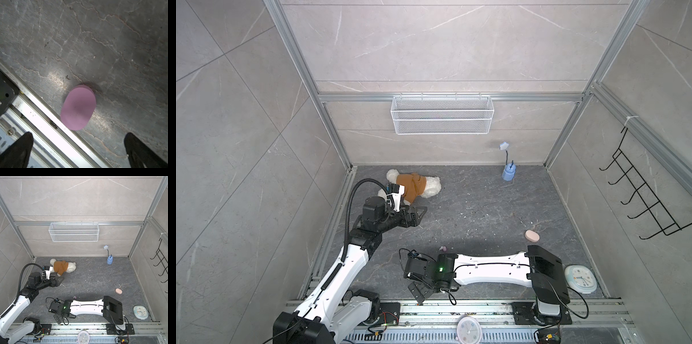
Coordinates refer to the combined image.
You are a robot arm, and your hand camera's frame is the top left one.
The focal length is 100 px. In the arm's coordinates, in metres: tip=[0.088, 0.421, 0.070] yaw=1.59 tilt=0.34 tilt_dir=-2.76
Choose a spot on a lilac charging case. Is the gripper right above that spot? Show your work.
Lilac charging case: at (78, 107)
Going straight down, the gripper lands at: (81, 117)
Gap right in the image ≈ -0.004 m
Gap up in the image ≈ 0.012 m
Image right, in the arm's axes = (cos(yaw), sin(yaw)) = (cos(1.59), sin(1.59)) = (-0.019, 1.000)
Image up, in the arm's axes = (-sin(yaw), cos(yaw)) = (-1.000, -0.019)
Move = gap right · image right + gap up · image up = -0.004 · (-0.019, 1.000) + 0.012 · (-1.000, -0.019) = (-0.012, -0.004) m
Goal = tip + move = (0.088, 0.421) + (-0.012, -0.004) = (0.076, 0.417) m
Distance to move = √((-0.012)² + (-0.004)²) = 0.013 m
Lined up (within 0.02 m)? 0.013 < 0.02, so yes
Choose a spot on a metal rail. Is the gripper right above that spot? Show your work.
Metal rail: at (39, 108)
Going straight down, the gripper lands at: (81, 117)
Gap right in the image ≈ -0.073 m
Gap up in the image ≈ -0.004 m
Image right, in the arm's axes = (cos(yaw), sin(yaw)) = (cos(1.59), sin(1.59)) = (-0.019, 1.000)
Image up, in the arm's axes = (-sin(yaw), cos(yaw)) = (-1.000, -0.019)
Move = gap right · image right + gap up · image up = -0.073 · (-0.019, 1.000) + (-0.004) · (-1.000, -0.019) = (0.005, -0.073) m
Goal = tip + move = (0.088, 0.421) + (0.005, -0.073) = (0.093, 0.348) m
Distance to move = √(0.005² + (-0.073)²) = 0.073 m
Lined up (within 0.02 m)? 0.073 ≥ 0.02, so no
